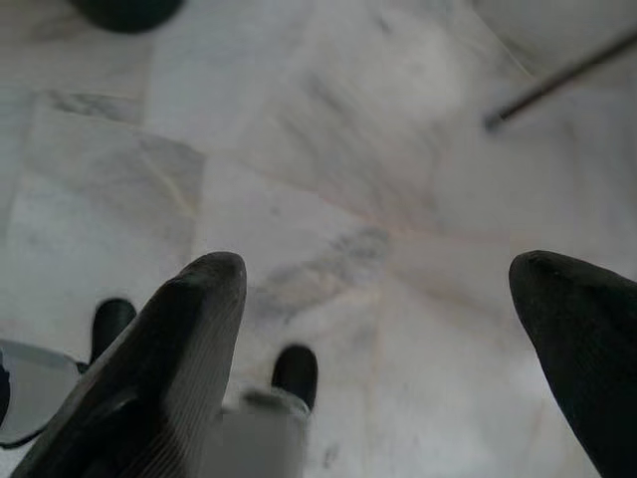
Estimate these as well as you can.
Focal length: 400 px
Q: Guess how far the spot at pixel 272,18 is from the lens.
A: 29.3 inches.
Q: Guess how far the spot at pixel 95,53 is from the lens.
A: 32.3 inches.
Q: Guess how far the spot at pixel 386,41 is from the lens.
A: 28.4 inches.
Q: Guess how far the spot at pixel 433,282 is from the lens.
A: 25.9 inches.
